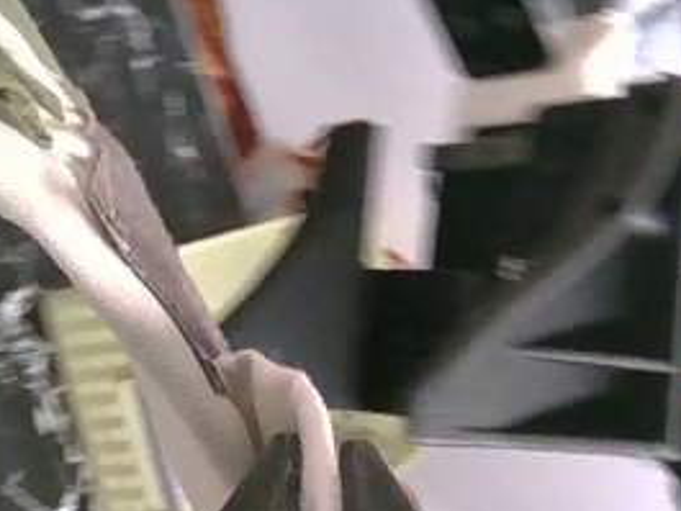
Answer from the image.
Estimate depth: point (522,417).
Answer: 25 centimetres
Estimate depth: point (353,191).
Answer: 34 centimetres
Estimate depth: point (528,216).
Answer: 31 centimetres
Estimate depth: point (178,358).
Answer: 15 centimetres
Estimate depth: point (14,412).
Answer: 56 centimetres
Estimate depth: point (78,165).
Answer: 14 centimetres
